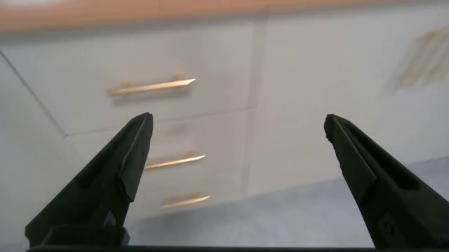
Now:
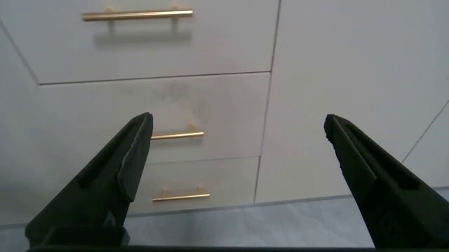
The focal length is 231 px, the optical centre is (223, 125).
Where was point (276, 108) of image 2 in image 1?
[254, 130]
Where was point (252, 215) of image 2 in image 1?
[240, 207]
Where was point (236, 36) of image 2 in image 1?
[222, 89]
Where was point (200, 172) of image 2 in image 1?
[197, 181]
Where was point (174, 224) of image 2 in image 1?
[176, 223]
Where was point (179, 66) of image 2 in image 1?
[180, 113]
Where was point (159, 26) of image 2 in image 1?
[165, 91]
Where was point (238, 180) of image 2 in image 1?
[227, 182]
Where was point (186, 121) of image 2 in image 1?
[186, 148]
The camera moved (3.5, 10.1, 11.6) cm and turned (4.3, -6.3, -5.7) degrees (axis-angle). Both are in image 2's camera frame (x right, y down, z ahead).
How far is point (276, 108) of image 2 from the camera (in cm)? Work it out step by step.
Match in image 1: (254, 130)
Lens distortion: small
Corrected for the turn = (254, 130) rotated by (-4.3, 6.3, 5.7) degrees = (279, 152)
Disparity in y = 152 - 108 = 44 px
Pixels from centre = 152 - 125 = 27 px
Depth = (focal length * move down - pixels from centre * move ahead) / disparity = (231 * 10.1 - 27 * 11.6) / 44 = (2333.1 - 313.2) / 44 = 2019.9 / 44 = 45.9 cm
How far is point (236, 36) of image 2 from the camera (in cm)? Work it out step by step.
Match in image 1: (222, 89)
Lens distortion: small
Corrected for the turn = (222, 89) rotated by (-4.3, 6.3, 5.7) degrees = (250, 108)
Disparity in y = 108 - 36 = 72 px
Pixels from centre = 108 - 125 = -17 px
Depth = (focal length * move down - pixels from centre * move ahead) / disparity = (231 * 10.1 - (-17) * 11.6) / 72 = (2333.1 - (-197.2)) / 72 = 2530.3 / 72 = 35.1 cm
